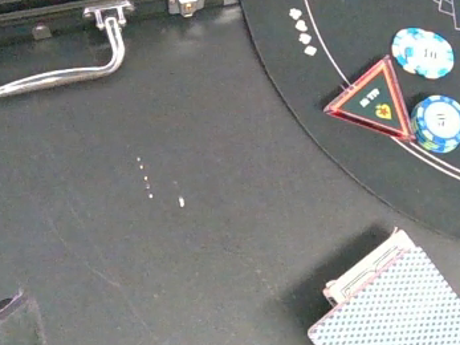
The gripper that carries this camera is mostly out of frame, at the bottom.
**Question:** How far forward, along the gripper's axis, is the red triangle marker from the tips of the jaws?
**Answer:** 11.5 in.

**Question:** How far left or right should I steer the arm to line up with the red triangle marker?
**Answer:** Right: 2.6 in.

